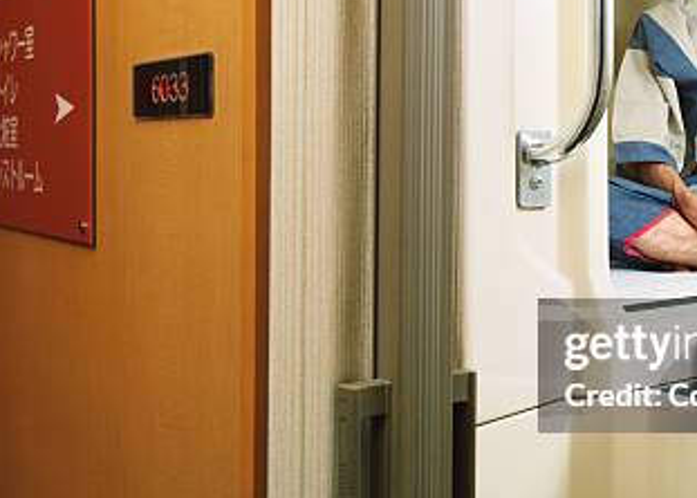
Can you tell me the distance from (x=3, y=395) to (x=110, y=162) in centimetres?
48

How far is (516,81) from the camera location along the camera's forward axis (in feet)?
3.00

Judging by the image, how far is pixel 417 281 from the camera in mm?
878

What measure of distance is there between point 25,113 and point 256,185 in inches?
24.1

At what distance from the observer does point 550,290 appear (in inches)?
37.0

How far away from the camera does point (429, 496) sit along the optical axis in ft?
2.93

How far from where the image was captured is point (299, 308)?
904 millimetres

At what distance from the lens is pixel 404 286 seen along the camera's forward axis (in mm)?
880

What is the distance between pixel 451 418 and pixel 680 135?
1.60 feet

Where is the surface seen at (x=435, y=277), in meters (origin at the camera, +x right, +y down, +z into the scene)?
(0.07, 0.02, 0.88)

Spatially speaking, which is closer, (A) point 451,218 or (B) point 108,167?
(A) point 451,218

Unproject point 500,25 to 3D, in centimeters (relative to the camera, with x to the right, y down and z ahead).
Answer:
(13, -18, 90)

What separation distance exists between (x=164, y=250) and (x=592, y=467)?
0.44 meters

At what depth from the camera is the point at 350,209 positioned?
3.02 ft

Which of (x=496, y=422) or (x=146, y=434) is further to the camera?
(x=146, y=434)

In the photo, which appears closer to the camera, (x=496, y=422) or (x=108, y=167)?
(x=496, y=422)

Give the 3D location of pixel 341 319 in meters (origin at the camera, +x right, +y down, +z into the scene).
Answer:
(-0.01, 0.06, 0.92)

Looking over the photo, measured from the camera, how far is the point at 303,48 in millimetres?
887

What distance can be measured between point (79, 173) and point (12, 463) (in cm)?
45

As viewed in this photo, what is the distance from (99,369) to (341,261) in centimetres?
40

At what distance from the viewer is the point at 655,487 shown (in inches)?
37.9
